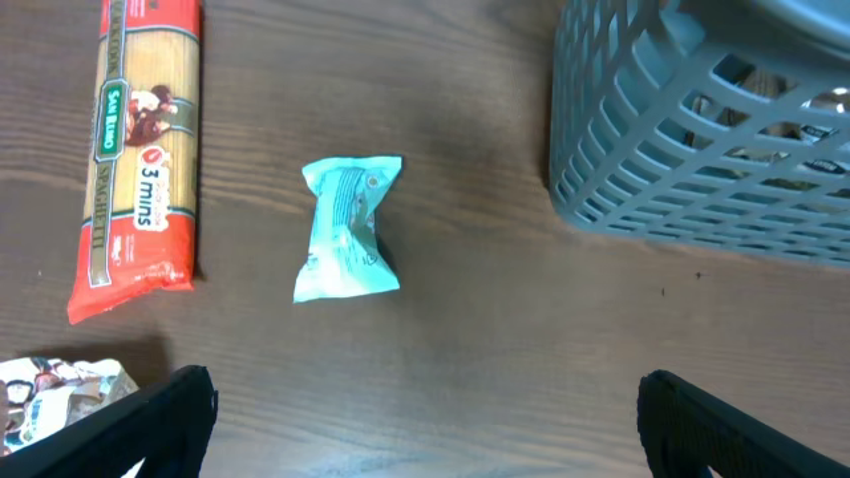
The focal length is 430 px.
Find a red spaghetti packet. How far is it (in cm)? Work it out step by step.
Pixel: (137, 234)
Opposite edges: (89, 159), (195, 165)
Span in the image = sqrt((195 - 89)^2 + (165 - 159)^2) = 106 px
Real span: about 8.3 cm
Depth = focal length * real span / span in the image = 430 * 8.3 / 106 = 33.7 cm
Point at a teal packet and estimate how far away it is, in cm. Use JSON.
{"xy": [347, 271], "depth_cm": 32.3}
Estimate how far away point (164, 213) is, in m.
0.34
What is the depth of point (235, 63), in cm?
41.9
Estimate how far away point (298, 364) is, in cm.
33.9
